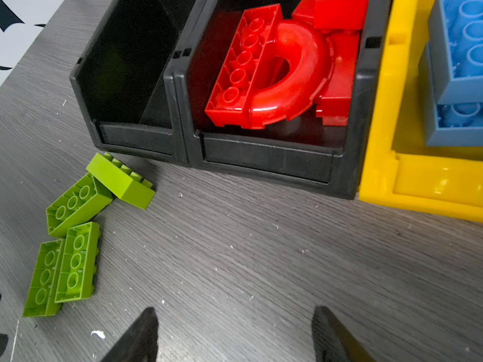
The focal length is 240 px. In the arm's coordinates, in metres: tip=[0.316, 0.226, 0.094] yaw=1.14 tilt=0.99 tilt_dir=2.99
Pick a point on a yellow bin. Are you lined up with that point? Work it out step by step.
Yellow bin: at (469, 185)
Spot straight below the gripper: (282, 314)
Error right in the image ≈ 0.102 m
Error up in the image ≈ 0.050 m
Image right, in the arm's axes = (cos(yaw), sin(yaw)) = (cos(1.14), sin(1.14)) = (0.418, 0.909)
Image up, in the arm's axes = (-sin(yaw), cos(yaw)) = (-0.909, 0.418)
Move = error right * image right + error up * image up = 0.102 * (0.418, 0.909) + 0.050 * (-0.909, 0.418) = (-0.003, 0.114) m
New position = tip + move = (0.316, 0.226) + (-0.003, 0.114) = (0.313, 0.340) m
Length of the move = sqrt((-0.003)^2 + 0.114^2) = 0.114 m
Lined up (within 0.02 m)? 0.114 >= 0.02, so no
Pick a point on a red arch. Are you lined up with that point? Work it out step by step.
Red arch: at (296, 72)
Spot straight below the gripper: (282, 314)
Error right in the image ≈ 0.033 m
Error up in the image ≈ 0.141 m
Image right, in the arm's axes = (cos(yaw), sin(yaw)) = (cos(1.14), sin(1.14)) = (0.418, 0.909)
Image up, in the arm's axes = (-sin(yaw), cos(yaw)) = (-0.909, 0.418)
Move = error right * image right + error up * image up = 0.033 * (0.418, 0.909) + 0.141 * (-0.909, 0.418) = (-0.114, 0.089) m
New position = tip + move = (0.316, 0.226) + (-0.114, 0.089) = (0.202, 0.315) m
Length of the move = sqrt((-0.114)^2 + 0.089^2) = 0.145 m
Lined up (within 0.02 m)? 0.145 >= 0.02, so no
